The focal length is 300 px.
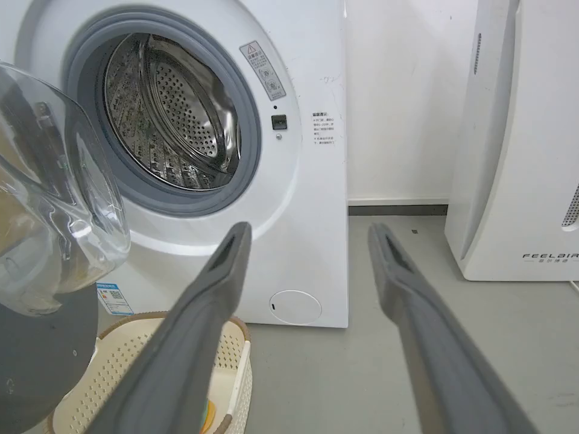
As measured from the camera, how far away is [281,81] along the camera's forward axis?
0.420m

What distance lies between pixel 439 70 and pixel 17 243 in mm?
962

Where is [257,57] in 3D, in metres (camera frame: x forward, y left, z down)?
(0.410, 0.045, -0.222)

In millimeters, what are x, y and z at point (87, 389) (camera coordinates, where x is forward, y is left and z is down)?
(516, 349, 299)

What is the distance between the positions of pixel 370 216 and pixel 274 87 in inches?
29.10

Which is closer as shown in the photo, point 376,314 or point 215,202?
point 215,202

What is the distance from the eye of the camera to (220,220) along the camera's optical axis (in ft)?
1.887

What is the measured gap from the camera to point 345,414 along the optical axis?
0.536 metres

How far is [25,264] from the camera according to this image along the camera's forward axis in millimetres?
261

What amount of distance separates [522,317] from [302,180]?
0.611 metres

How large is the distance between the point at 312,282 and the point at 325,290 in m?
0.032

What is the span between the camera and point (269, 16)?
36.6 cm

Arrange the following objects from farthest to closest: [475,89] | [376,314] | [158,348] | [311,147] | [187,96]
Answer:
[187,96] > [376,314] > [475,89] > [311,147] > [158,348]

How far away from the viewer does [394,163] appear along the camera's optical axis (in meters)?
0.963

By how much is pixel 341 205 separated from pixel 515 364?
487 mm

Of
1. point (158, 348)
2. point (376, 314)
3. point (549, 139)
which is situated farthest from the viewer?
point (376, 314)

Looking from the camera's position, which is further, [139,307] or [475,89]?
[139,307]

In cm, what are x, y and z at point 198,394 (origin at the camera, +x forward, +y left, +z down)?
(6.6, 2.0, 3.9)

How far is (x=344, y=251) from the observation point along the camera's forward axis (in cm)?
54.2

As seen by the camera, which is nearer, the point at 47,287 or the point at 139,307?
the point at 47,287

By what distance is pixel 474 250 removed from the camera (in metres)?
0.688

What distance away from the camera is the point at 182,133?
2.885 ft

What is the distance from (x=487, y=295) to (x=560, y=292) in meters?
0.173
